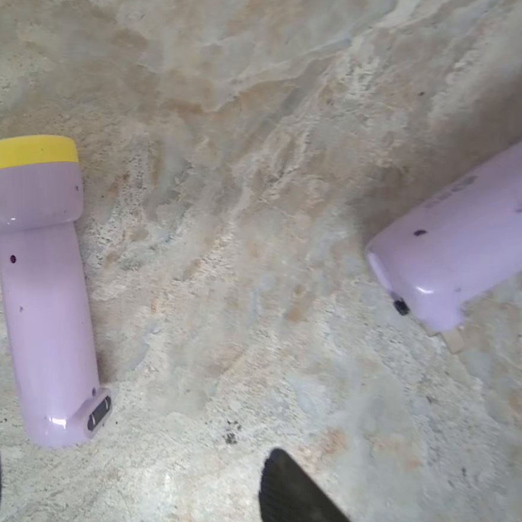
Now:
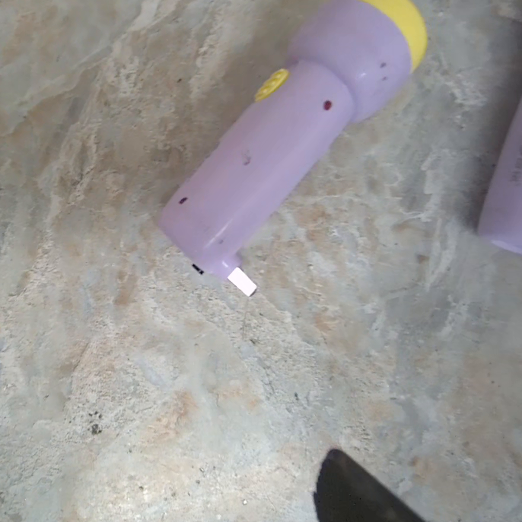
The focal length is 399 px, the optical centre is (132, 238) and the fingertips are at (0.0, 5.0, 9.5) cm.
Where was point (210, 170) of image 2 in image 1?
[460, 206]
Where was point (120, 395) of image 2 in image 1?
[265, 413]
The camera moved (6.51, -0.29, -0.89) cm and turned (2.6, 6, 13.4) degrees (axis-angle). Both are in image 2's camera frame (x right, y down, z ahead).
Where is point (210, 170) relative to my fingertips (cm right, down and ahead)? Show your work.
Match in image 1: (460, 206)
Lens distortion: small
Corrected for the turn = (460, 206) rotated by (-2.6, -6, -13.4) degrees = (381, 161)
Shift in x = 381 - 210 = 171 px
Pixels from centre = 381 - 132 = 249 px
Depth = (focal length * move right - pixels from centre * move ahead) / shift = (399 * 6.51 - 249 * (-0.89)) / 171 = (2597.49 - (-221.61)) / 171 = 2819.1 / 171 = 16.5 cm
Right of the camera ≈ 3.3 cm
Down from the camera ≈ -2.6 cm
Offset = (right, down, depth) - fingertips = (3.3, -2.6, 16.5) - (0.0, 5.0, 9.5) = (3.3, -7.6, 7.0) cm
Between the fingers? no
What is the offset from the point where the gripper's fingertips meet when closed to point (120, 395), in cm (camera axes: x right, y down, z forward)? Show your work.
Match in image 1: (265, 413)
Lens distortion: small
Corrected for the turn = (265, 413) rotated by (-2.6, -6, -13.4) degrees = (260, 398)
Shift in x = 260 - 120 = 140 px
Pixels from centre = 260 - 132 = 128 px
Depth = (focal length * move right - pixels from centre * move ahead) / shift = (399 * 6.51 - 128 * (-0.89)) / 140 = (2597.49 - (-113.92)) / 140 = 2711.41 / 140 = 19.4 cm
Right of the camera ≈ -0.6 cm
Down from the camera ≈ 7.2 cm
Offset = (right, down, depth) - fingertips = (-0.6, 7.2, 19.4) - (0.0, 5.0, 9.5) = (-0.6, 2.2, 9.9) cm
Between the fingers? no
